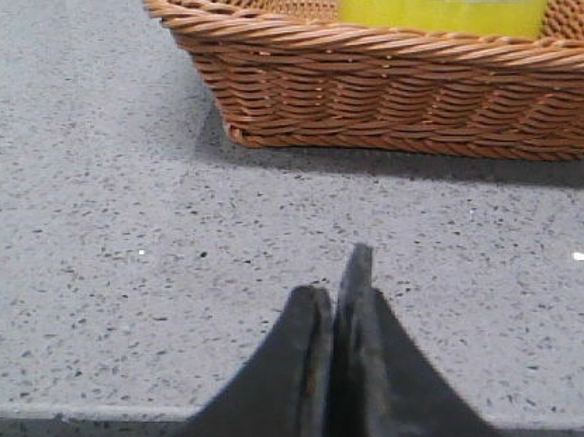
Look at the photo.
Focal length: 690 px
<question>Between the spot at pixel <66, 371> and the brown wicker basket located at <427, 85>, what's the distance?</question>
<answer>I'd say 166 mm.</answer>
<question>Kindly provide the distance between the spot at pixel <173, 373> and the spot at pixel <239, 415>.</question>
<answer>Just about 126 mm.</answer>
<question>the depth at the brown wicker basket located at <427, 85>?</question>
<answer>Estimated at 271 mm.</answer>
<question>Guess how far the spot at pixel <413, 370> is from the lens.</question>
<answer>I'd estimate 88 mm.</answer>
